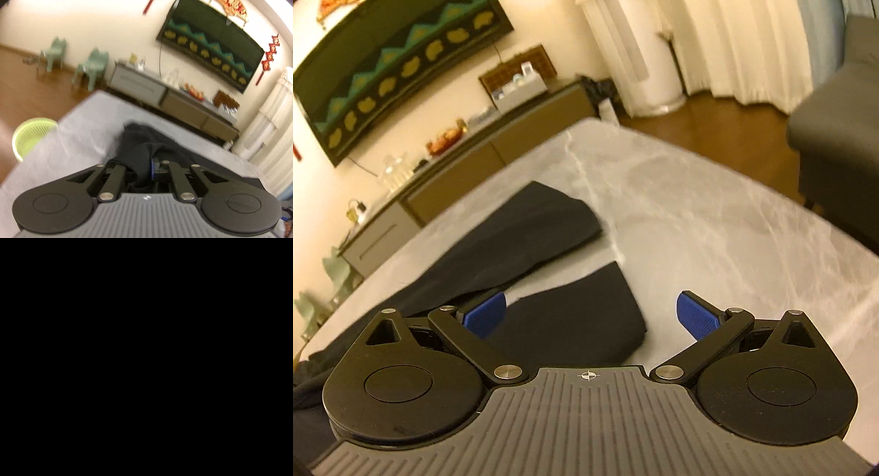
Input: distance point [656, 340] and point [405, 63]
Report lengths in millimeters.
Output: 1626
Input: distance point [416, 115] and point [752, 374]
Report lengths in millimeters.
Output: 1684
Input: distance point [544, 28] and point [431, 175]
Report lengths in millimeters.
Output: 1060
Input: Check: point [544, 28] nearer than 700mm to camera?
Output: no
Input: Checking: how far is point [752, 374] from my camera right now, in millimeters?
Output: 52
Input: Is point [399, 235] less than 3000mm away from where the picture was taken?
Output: yes
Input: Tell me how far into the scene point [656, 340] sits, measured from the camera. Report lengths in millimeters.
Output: 202
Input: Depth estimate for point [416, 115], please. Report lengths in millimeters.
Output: 1188
